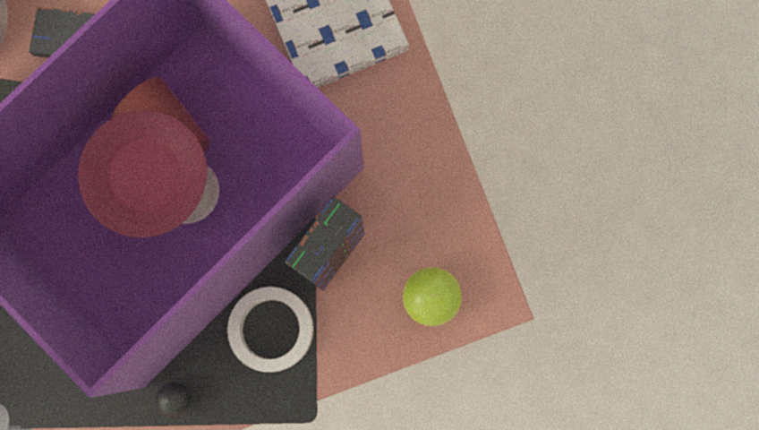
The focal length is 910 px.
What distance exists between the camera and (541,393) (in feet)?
6.187

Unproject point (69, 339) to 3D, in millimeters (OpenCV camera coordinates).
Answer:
(-353, 142, 1034)

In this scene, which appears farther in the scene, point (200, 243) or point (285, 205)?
point (200, 243)

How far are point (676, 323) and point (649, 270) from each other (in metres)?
0.124

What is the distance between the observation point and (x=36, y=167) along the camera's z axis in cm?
116.2

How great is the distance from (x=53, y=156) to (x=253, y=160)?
0.843 feet

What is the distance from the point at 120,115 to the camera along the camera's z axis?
1098 millimetres

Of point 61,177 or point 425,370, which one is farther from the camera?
point 425,370

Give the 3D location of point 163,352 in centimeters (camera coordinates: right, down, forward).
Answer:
(-25.6, 16.3, 108.0)

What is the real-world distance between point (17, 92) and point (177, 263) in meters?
0.304

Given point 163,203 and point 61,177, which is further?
point 61,177

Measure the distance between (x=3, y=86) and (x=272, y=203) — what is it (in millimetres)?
369

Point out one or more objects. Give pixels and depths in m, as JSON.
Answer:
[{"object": "box", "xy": [327, 244], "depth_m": 1.009}]

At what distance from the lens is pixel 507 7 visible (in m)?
2.001

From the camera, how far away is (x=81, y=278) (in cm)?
118.1

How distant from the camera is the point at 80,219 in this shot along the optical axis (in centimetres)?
119.2

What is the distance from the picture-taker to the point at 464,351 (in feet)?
6.227

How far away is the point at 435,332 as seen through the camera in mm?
1174
